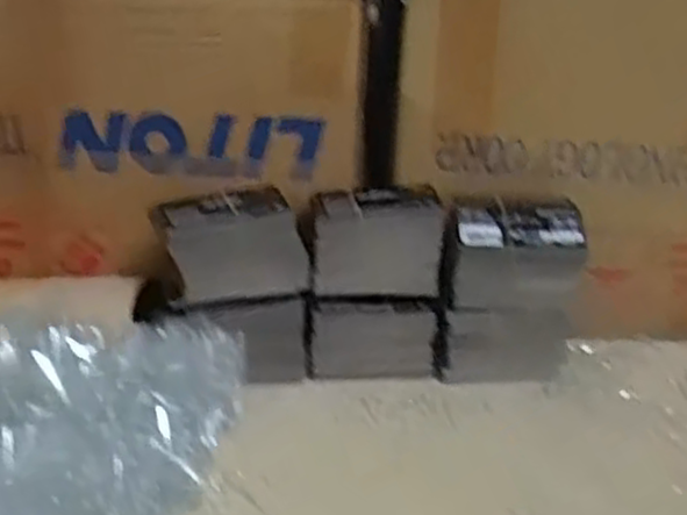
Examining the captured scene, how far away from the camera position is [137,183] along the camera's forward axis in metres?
0.761

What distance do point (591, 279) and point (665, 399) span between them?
0.487 feet

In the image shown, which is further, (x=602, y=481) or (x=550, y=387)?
(x=550, y=387)

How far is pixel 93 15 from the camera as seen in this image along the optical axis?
0.694 meters

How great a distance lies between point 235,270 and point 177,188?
0.391 feet

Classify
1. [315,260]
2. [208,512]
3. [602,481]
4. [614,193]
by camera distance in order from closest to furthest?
[208,512] → [602,481] → [315,260] → [614,193]

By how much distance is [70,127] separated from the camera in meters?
0.744

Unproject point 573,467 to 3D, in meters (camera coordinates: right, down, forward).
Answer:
(0.170, 0.155, 0.646)

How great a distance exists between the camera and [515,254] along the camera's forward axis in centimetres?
68.5

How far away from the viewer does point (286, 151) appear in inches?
29.53

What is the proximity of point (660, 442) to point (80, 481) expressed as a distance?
43.1cm

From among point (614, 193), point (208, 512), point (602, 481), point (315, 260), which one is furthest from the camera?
point (614, 193)

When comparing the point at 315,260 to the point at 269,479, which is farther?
the point at 315,260

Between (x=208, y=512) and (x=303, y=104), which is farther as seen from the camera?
(x=303, y=104)

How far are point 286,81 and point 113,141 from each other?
0.510 ft

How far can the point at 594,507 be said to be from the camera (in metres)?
0.611

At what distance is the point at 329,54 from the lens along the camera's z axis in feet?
2.326

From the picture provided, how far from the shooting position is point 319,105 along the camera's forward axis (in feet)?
2.389

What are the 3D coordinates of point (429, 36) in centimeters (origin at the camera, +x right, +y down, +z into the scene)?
(7.1, -18.1, 71.5)

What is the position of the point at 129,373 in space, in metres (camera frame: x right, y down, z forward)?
(-0.151, 0.082, 0.631)

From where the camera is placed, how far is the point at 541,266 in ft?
2.277

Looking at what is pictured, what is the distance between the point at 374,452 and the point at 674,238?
35.7cm

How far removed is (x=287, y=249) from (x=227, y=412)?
0.438 ft
